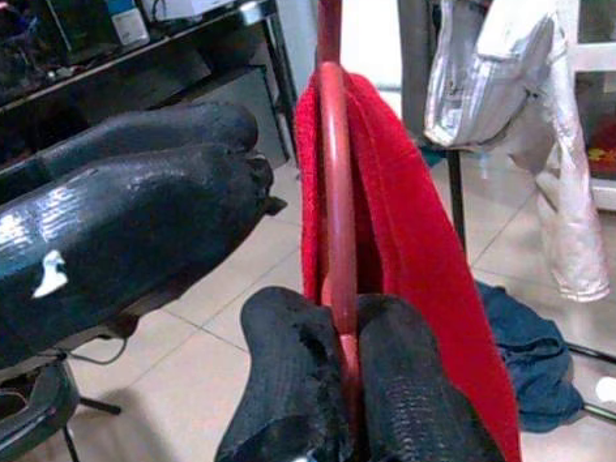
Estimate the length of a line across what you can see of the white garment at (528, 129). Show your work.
Physical size ≈ 21.0 cm
Edges: (437, 144), (579, 121)
Size in the image = √((579 − 437)² + (144 − 121)²) = 144 px
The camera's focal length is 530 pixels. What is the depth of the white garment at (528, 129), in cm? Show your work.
Distance = focal length × physical size / size in the image = 530 × 21.0 / 144 = 77.3 cm
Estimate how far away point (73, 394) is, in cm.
89.5
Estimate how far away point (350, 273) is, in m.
0.089
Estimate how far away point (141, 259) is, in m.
0.085
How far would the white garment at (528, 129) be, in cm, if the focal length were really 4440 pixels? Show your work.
Distance = focal length × physical size / size in the image = 4440 × 21.0 / 144 = 647.5 cm
